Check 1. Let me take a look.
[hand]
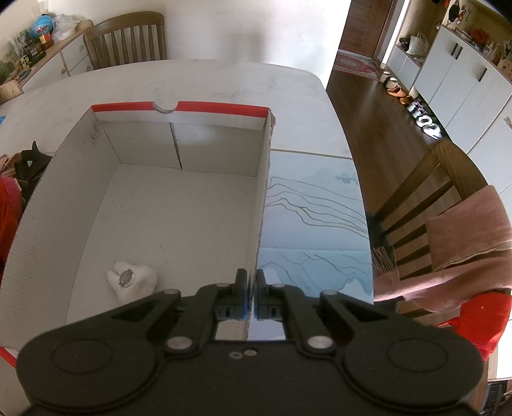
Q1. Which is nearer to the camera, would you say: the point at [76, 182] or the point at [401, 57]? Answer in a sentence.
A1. Of the point at [76, 182] and the point at [401, 57], the camera is closer to the point at [76, 182].

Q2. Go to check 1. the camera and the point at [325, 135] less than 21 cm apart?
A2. no

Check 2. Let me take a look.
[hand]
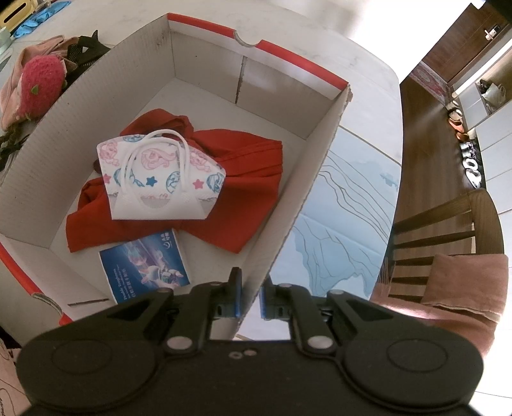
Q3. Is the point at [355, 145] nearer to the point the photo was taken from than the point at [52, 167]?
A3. no

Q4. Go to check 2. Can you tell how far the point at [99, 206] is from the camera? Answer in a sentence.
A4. Relative to the camera, the point at [99, 206] sits at a depth of 17.4 cm.

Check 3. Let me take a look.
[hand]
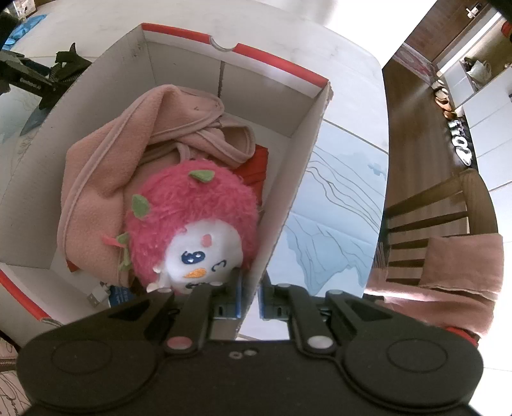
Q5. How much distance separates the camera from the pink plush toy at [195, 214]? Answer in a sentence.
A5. Seen from the camera, the pink plush toy at [195, 214] lies at a depth of 12.8 cm.

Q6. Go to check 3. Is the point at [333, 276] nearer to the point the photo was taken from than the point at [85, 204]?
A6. no

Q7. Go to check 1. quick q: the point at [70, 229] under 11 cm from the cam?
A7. no

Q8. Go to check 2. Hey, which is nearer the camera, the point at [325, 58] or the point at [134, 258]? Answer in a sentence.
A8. In the comparison between the point at [325, 58] and the point at [134, 258], the closer to the camera is the point at [134, 258].

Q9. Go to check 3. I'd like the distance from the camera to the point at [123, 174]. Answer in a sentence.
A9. The z-distance from the camera to the point at [123, 174] is 15.7 cm.

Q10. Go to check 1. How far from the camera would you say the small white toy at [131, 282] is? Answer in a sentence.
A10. The estimated depth of the small white toy at [131, 282] from the camera is 20.1 cm.

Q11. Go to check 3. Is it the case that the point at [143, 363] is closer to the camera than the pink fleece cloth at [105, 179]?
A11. yes

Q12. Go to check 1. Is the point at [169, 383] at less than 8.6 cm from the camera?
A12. yes

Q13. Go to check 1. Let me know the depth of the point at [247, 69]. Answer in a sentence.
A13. Looking through the camera, the point at [247, 69] is about 42.9 cm away.

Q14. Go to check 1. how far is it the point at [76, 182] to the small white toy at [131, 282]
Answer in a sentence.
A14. The vector from the point at [76, 182] to the small white toy at [131, 282] has a length of 13.1 cm.

